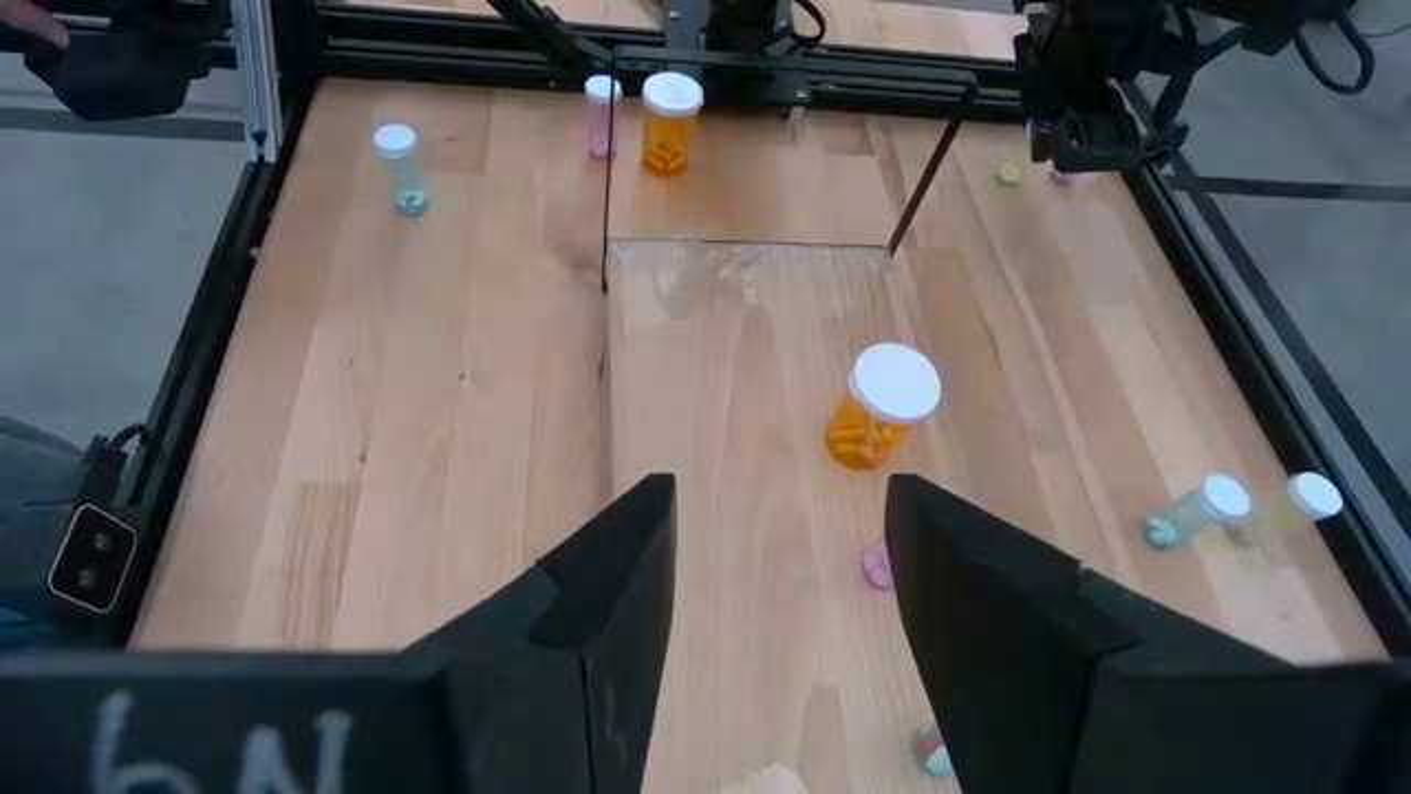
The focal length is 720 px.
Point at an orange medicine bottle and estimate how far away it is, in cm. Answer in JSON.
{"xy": [889, 400], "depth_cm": 35.6}
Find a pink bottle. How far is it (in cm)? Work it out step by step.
Location: (600, 89)
Opposite edges: (602, 76), (602, 157)
Apparent size = 157 - 76 = 81 px
True size: about 6.3 cm
Depth = focal length * true size / apparent size = 720 * 6.3 / 81 = 56.0 cm
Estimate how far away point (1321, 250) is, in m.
2.030
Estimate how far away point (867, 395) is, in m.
0.357
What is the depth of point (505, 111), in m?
0.600
